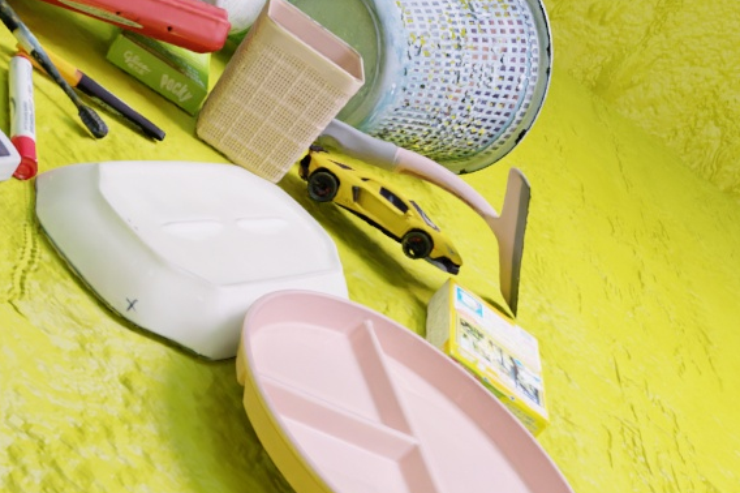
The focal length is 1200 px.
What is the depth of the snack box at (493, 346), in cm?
86.8
